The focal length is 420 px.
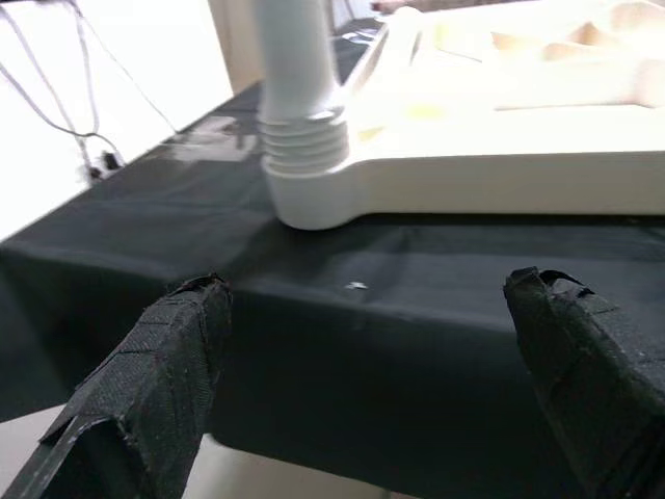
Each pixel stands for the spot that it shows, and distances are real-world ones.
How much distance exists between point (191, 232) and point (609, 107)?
1.004 feet

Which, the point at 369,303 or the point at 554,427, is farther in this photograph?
the point at 369,303

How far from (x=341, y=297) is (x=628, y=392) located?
125mm

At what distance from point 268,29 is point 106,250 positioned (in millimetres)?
149

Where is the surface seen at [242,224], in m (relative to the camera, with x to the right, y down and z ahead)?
(-0.052, -0.012, 0.248)

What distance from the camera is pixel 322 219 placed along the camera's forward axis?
21.9 cm

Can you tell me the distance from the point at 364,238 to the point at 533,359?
5.32 inches

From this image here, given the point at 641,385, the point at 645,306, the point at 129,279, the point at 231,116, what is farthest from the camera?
the point at 231,116

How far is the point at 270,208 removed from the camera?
25.9 centimetres

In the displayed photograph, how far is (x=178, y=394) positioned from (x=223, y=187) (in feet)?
0.77

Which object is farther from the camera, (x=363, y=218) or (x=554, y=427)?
(x=363, y=218)

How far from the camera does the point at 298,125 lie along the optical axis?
0.640 ft

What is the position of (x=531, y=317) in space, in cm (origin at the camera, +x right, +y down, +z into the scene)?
(4.2, 1.5, 8.6)

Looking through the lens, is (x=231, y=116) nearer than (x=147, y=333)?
No

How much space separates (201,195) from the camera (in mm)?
288

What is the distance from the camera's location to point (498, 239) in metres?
0.20

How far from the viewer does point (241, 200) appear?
0.901 feet

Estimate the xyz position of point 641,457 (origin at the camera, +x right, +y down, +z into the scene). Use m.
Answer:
(0.046, 0.032, 0.062)

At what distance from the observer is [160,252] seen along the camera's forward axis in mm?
232

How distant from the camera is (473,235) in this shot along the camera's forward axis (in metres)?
0.21

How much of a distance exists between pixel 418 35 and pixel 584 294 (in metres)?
0.44

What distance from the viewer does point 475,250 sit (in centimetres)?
19.8

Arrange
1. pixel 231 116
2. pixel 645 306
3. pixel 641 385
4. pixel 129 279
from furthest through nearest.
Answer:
pixel 231 116
pixel 129 279
pixel 645 306
pixel 641 385
